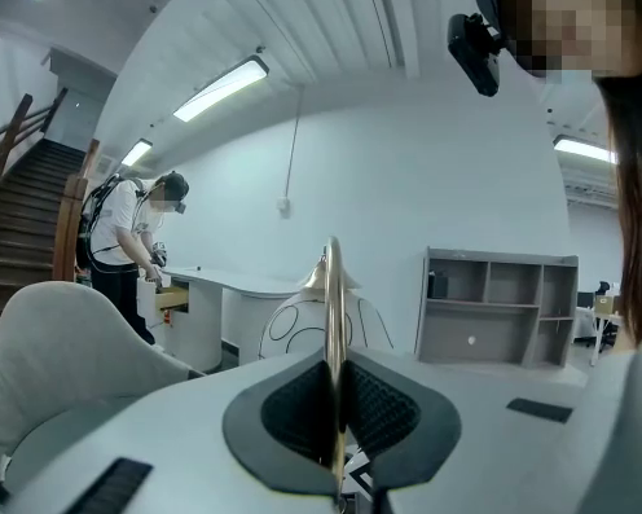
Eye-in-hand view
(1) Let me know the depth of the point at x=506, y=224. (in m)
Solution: 0.82 m.
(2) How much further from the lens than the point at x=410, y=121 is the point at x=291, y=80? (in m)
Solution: 0.38 m.
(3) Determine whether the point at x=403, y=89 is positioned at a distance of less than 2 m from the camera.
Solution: Yes.
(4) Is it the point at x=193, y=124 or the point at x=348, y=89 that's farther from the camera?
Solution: The point at x=193, y=124.
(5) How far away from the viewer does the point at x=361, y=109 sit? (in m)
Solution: 1.26 m.
